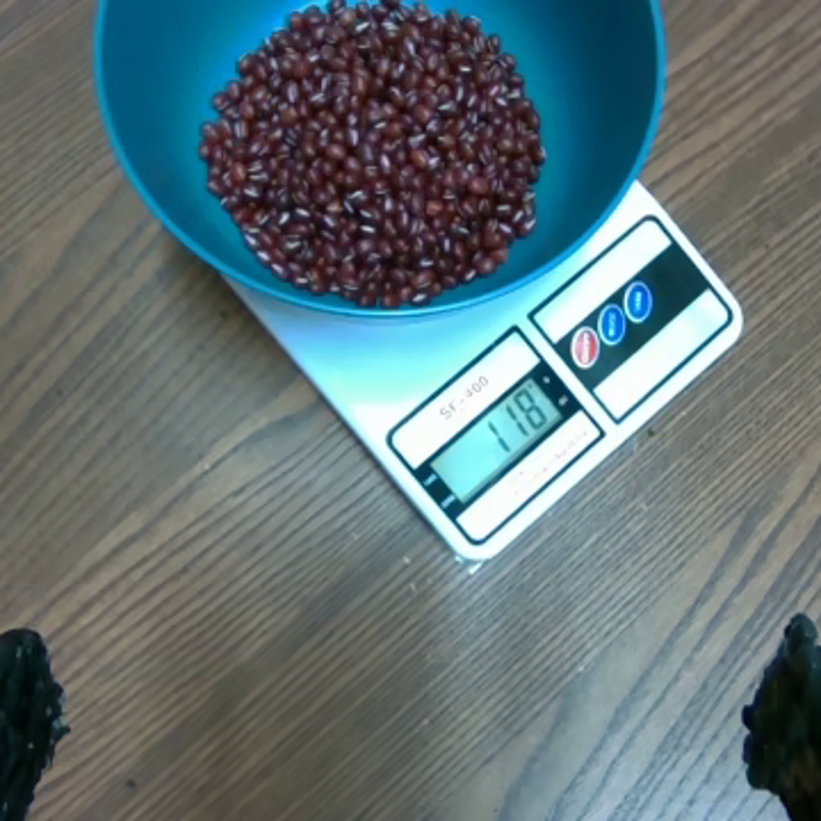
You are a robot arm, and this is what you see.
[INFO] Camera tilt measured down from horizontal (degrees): 81 degrees
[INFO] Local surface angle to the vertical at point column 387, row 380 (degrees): 87 degrees
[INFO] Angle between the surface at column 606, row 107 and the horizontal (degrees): 68 degrees
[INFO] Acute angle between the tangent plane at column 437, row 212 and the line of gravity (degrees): 76 degrees
